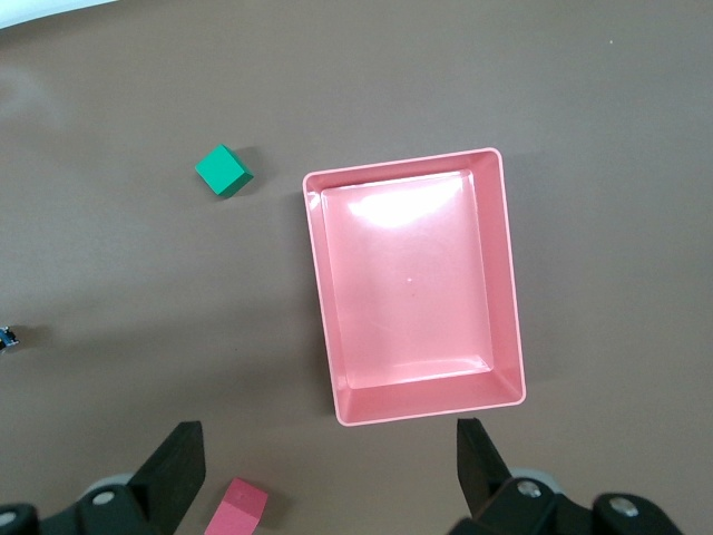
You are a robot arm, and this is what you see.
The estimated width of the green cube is 55 millimeters.
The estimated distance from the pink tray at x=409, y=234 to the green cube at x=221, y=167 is 273 millimeters.
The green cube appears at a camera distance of 569 millimeters.
